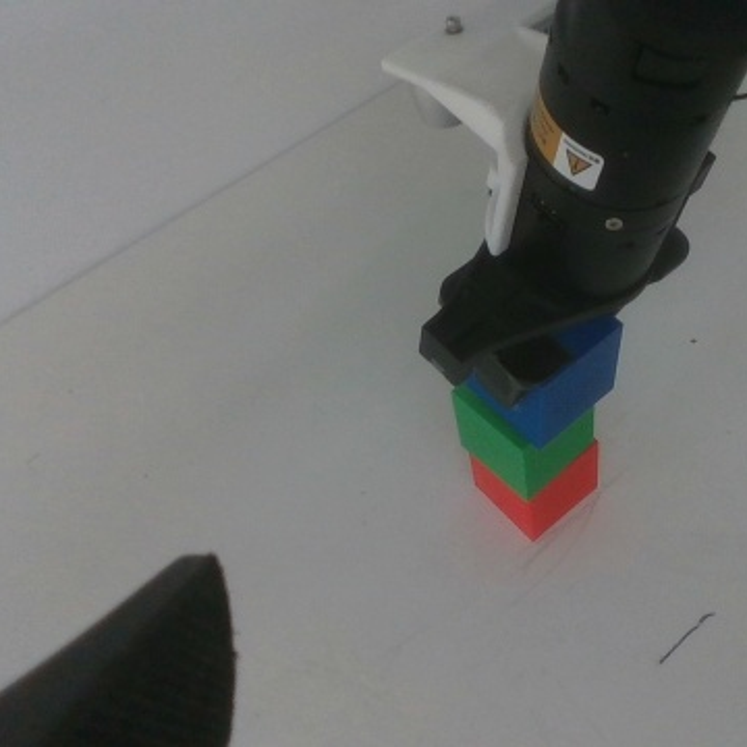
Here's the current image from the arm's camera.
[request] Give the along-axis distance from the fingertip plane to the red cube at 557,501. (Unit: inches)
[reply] ~13.8in
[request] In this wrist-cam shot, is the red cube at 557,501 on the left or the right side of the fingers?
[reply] right
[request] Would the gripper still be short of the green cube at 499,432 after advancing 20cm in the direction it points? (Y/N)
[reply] Y
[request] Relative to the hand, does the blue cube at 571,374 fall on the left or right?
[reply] right
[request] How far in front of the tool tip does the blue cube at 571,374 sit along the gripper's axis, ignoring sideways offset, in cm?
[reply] ~27.8cm
